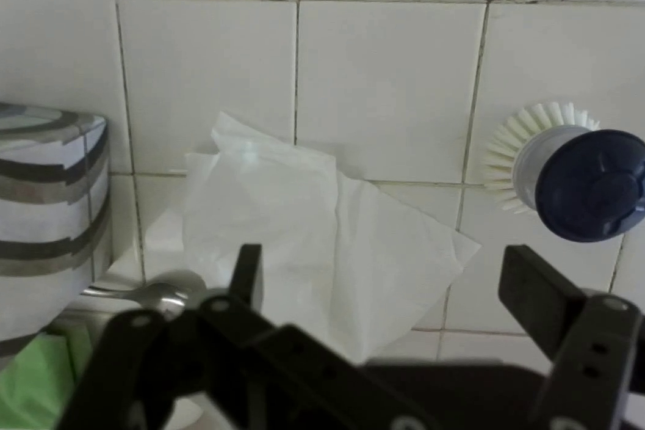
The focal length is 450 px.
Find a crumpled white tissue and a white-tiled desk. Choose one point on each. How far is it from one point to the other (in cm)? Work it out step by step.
Crumpled white tissue: at (286, 211), depth ≈ 30.9 cm
White-tiled desk: at (390, 82), depth ≈ 27.8 cm
Difference across the image ≈ 10.3 cm
Depth difference = 30.9 - 27.8 = 3.1 cm
Straight-line distance = √(difference across the image² + depth difference²) = √(10.3² + 3.1²) = 10.8 cm
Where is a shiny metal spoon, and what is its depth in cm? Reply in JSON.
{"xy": [167, 295], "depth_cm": 32.5}
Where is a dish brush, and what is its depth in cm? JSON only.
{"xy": [597, 185], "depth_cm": 21.4}
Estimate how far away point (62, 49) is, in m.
0.284
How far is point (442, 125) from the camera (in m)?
0.284
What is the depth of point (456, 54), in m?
0.270
